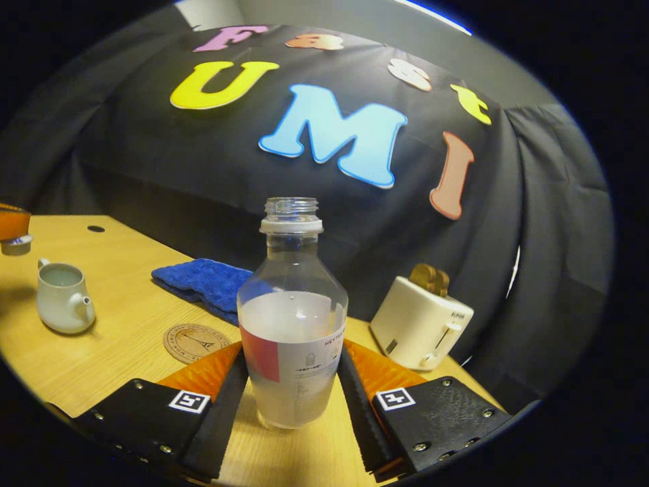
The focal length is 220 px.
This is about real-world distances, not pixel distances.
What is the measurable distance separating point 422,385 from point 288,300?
76mm

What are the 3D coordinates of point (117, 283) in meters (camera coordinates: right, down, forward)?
(-0.346, 0.076, 0.235)

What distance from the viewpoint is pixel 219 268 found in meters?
0.415

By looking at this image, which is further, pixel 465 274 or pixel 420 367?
pixel 465 274

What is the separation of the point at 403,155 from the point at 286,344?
58.9cm

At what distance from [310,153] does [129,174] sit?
59.1cm

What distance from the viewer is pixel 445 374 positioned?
1.043 ft

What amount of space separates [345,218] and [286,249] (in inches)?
17.48

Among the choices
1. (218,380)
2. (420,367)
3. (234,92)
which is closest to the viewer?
(218,380)

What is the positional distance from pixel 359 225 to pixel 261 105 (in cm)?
47.4

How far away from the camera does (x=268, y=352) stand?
8.4cm

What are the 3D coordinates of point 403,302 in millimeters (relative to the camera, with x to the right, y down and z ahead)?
(161, 129, 395)

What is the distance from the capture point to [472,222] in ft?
1.765

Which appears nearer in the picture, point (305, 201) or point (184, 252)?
point (305, 201)

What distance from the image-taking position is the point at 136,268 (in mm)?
314

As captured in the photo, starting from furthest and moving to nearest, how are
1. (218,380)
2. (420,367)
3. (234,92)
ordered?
(234,92) → (420,367) → (218,380)

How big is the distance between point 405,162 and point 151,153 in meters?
0.748

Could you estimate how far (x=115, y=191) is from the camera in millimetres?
453

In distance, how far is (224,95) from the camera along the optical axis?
1.473 ft

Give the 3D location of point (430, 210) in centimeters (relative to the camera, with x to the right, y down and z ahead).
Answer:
(29.0, -10.0, 53.2)

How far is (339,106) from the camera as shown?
504 millimetres

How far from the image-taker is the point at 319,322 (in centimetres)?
8.8
